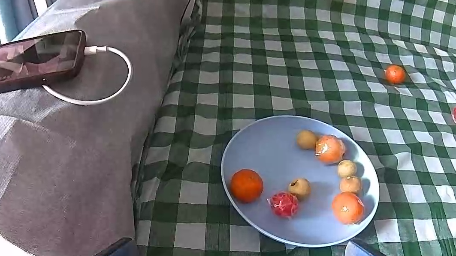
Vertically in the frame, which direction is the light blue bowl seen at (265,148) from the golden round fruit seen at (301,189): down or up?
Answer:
Up.
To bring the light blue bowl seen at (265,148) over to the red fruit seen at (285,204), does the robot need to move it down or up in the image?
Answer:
Down.
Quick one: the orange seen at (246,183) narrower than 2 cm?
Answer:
No.
